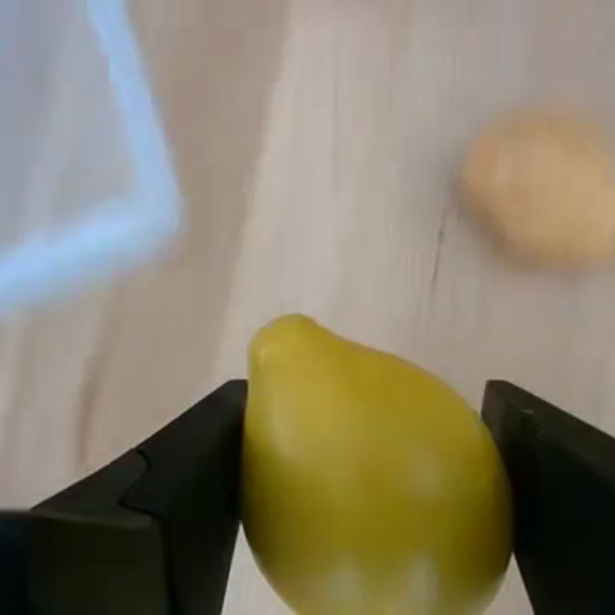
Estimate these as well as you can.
[request] If the camera image is displayed rotated a half-turn, which side, left or right, would the yellow lemon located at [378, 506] be on relative to the beige potato?
[reply] right
[request] If a depth cutoff kept only the closer of the yellow lemon and the beige potato, would the yellow lemon be cut out?
[reply] no
[request] If a robot misplaced the yellow lemon onto the beige potato's location, which direction in the image fixes it, left or right?
[reply] left
[request] With one ping from a sonar on the camera, would it pick up the echo off the yellow lemon after the one off the beige potato?
[reply] no
